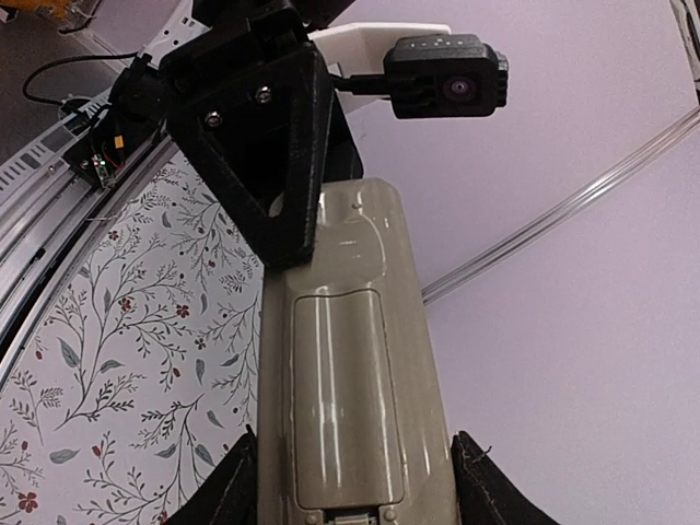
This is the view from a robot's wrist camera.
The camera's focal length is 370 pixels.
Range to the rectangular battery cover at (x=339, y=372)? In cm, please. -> The rectangular battery cover at (x=339, y=372) sits about 8.7 cm away.
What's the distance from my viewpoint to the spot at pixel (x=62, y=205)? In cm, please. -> 34.9 cm, roughly.
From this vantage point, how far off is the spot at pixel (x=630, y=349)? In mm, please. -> That's 531 mm.
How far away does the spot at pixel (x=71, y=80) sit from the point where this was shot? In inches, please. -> About 16.9 in from the camera.
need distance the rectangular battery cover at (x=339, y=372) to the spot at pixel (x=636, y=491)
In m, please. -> Around 0.633 m, point to point.
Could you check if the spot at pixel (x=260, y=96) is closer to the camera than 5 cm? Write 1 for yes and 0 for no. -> 0
